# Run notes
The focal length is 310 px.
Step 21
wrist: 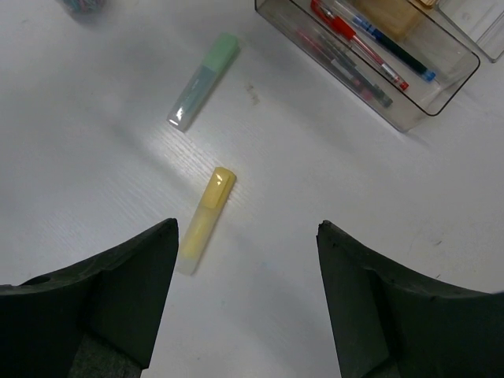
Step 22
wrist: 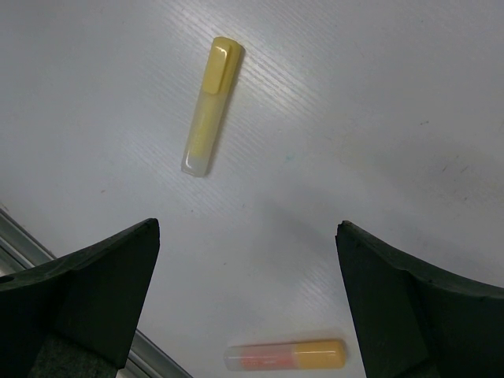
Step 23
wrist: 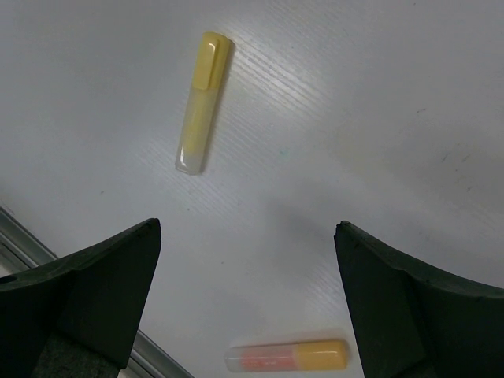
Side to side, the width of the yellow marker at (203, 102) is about 25 mm.
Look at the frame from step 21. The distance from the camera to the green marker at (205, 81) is 335 mm.
